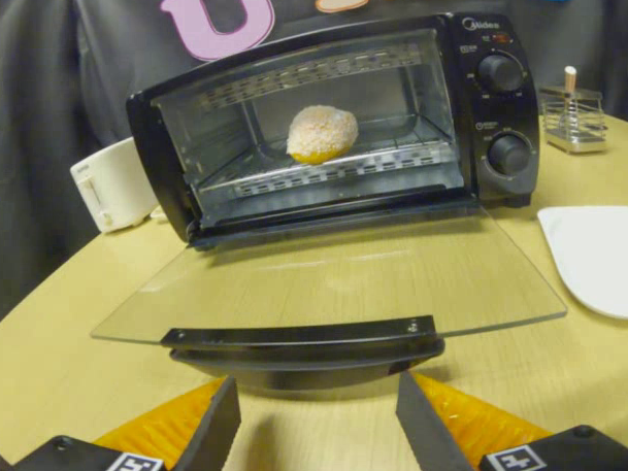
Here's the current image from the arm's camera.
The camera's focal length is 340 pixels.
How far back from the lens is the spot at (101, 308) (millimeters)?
299 mm.
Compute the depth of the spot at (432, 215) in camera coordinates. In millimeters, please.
271 mm.
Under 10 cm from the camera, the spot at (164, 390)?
No.
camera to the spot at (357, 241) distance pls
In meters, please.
0.286 m.
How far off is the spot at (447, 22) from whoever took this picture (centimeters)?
18.6 cm.
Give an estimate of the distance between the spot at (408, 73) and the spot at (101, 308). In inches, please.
18.7 in.
